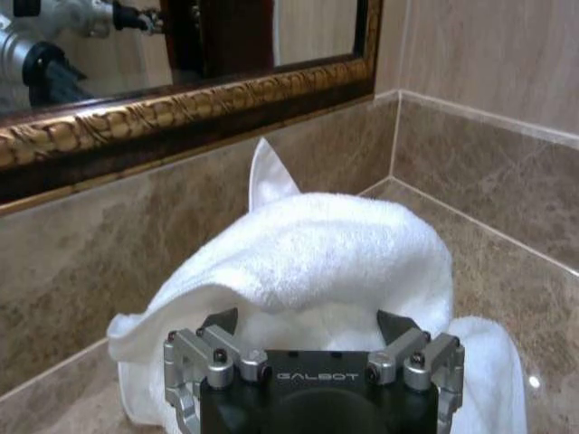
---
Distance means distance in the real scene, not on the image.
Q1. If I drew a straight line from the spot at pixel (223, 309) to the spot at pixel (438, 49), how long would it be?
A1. around 0.442 m

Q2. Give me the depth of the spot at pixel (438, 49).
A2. around 0.443 m

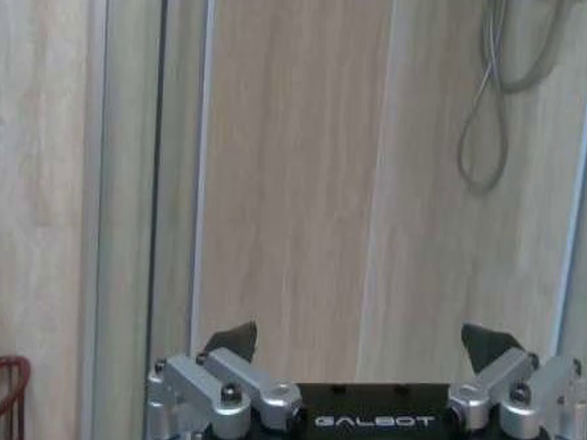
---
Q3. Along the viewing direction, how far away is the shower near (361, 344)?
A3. around 1.473 m

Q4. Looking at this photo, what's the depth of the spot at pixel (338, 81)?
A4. around 1.282 m

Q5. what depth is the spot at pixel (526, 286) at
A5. around 1.001 m

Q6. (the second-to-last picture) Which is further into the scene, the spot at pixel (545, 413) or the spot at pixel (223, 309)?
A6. the spot at pixel (545, 413)

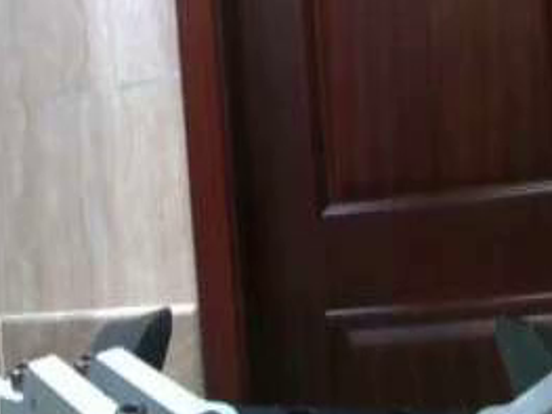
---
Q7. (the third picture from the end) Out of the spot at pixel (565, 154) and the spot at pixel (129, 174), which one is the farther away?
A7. the spot at pixel (565, 154)

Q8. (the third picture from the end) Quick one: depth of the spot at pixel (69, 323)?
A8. around 0.266 m

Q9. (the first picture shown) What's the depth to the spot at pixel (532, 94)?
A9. around 0.369 m

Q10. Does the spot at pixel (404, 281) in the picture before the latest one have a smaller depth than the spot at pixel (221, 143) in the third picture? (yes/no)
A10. no

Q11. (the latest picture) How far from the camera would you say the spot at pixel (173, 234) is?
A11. around 1.147 m

